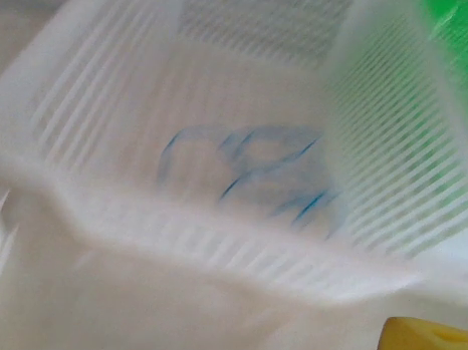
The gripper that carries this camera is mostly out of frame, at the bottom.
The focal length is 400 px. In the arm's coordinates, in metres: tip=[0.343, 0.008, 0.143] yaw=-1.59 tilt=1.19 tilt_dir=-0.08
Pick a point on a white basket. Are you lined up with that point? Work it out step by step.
White basket: pixel (135, 108)
Spot straight below the gripper: below the image
Gap right in the image ≈ -0.022 m
Gap up in the image ≈ 0.237 m
Image right, in the arm's axes = (cos(yaw), sin(yaw)) = (cos(-1.59), sin(-1.59)) = (-0.019, -1.000)
Image up, in the arm's axes = (-sin(yaw), cos(yaw)) = (1.000, -0.019)
Move = gap right · image right + gap up · image up = -0.022 · (-0.019, -1.000) + 0.237 · (1.000, -0.019) = (0.237, 0.017) m
New position = tip + move = (0.343, 0.008) + (0.237, 0.017) = (0.580, 0.025) m
Length of the move = √(0.237² + 0.017²) = 0.238 m
Lined up (within 0.02 m)? 0.238 ≥ 0.02, so no
